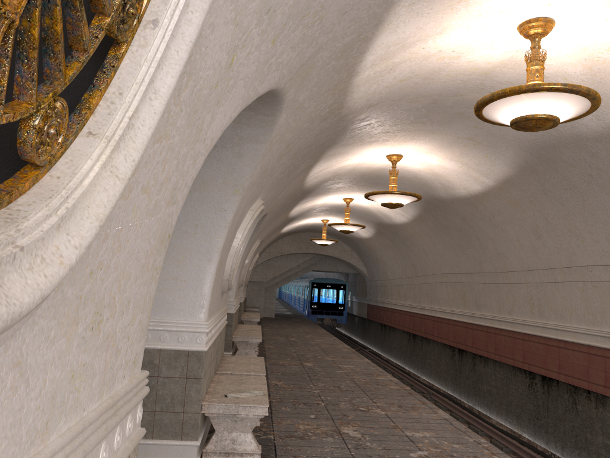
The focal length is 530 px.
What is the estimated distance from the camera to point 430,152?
8.94 metres

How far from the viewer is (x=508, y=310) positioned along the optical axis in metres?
10.8

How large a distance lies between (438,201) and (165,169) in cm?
1039

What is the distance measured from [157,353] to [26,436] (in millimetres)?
3836

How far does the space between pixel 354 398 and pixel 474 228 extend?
5029mm

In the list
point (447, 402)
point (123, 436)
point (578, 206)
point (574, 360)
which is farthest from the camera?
point (447, 402)

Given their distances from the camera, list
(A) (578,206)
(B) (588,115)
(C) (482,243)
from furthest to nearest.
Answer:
(C) (482,243) > (A) (578,206) > (B) (588,115)

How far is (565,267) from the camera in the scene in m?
8.61

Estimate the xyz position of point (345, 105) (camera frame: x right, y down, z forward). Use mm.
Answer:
(435, -1312, 5634)

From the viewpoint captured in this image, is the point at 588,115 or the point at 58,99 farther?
the point at 588,115

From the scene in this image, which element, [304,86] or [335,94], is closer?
[304,86]

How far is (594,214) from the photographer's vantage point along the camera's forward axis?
739 cm

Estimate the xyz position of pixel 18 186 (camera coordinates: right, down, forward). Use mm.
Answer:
(-415, -61, 764)

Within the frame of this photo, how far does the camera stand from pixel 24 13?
670 millimetres

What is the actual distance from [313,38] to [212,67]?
139 cm

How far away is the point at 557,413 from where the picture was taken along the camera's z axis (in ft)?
29.6

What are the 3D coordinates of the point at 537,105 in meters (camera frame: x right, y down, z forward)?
(1.89, -1.00, 4.29)

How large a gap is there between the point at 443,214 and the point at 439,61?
7046 mm

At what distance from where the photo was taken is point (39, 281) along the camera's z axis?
73 centimetres

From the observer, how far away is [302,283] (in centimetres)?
3301

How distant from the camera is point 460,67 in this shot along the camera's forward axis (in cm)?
553

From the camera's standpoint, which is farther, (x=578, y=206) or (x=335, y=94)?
(x=578, y=206)

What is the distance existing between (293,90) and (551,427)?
830 cm
